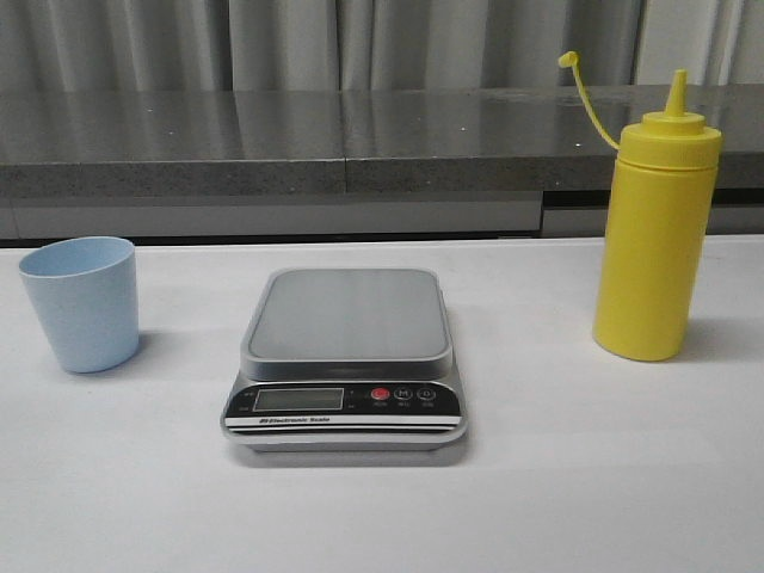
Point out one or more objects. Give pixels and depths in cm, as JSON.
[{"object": "yellow squeeze bottle", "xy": [659, 203], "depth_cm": 38.9}, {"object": "grey curtain", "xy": [48, 47], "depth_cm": 125.7}, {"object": "silver digital kitchen scale", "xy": [333, 359], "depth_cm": 37.8}, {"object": "grey stone counter ledge", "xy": [445, 140], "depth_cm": 129.1}]
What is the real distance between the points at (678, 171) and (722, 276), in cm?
23.6
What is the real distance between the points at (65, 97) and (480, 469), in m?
1.322
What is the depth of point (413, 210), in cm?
66.7
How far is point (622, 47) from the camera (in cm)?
117.5
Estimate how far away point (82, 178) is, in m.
0.626
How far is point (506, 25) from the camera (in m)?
1.207
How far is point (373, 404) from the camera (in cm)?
35.7
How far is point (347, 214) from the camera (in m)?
0.668
